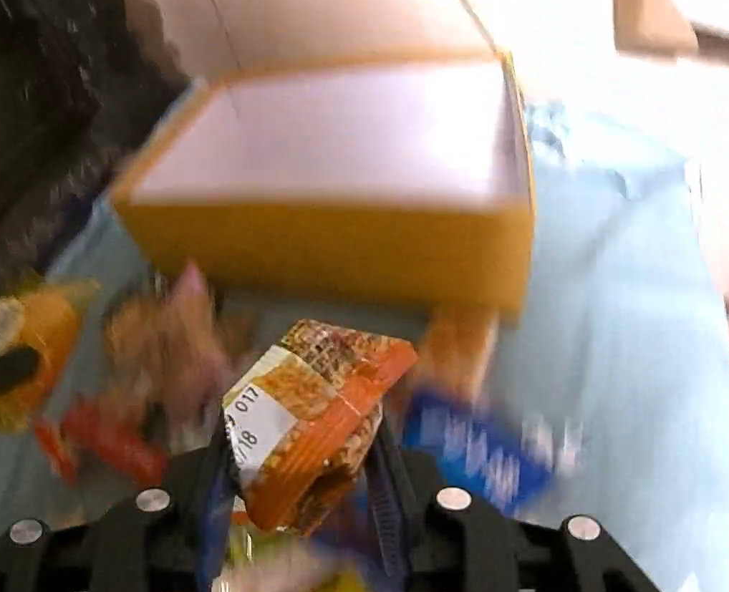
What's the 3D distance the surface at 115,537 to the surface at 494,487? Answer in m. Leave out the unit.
0.178
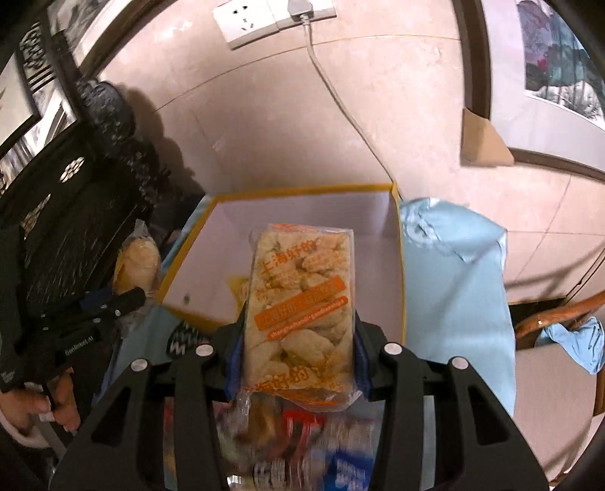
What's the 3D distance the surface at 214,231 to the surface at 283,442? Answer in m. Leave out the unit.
0.364
